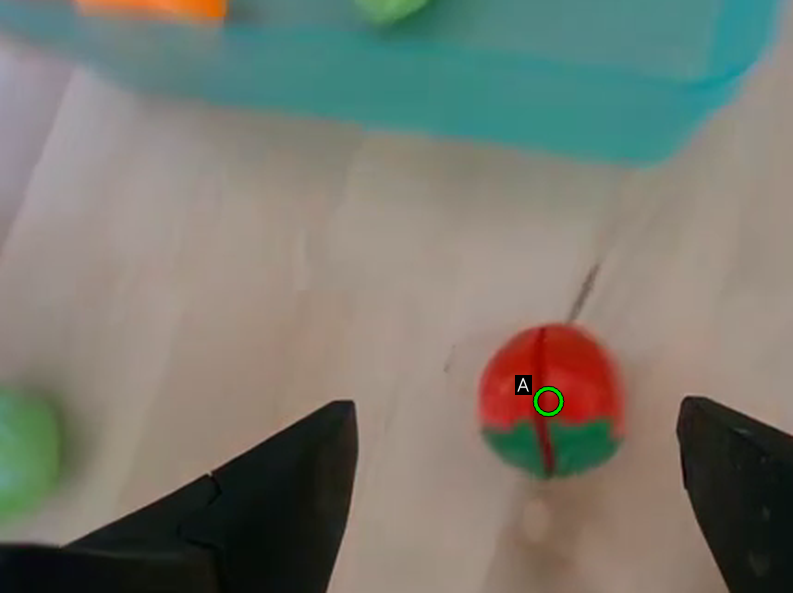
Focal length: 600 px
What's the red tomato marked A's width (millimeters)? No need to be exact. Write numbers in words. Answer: thirty-nine millimetres
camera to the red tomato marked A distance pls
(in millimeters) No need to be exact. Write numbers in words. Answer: one hundred fifty-four millimetres
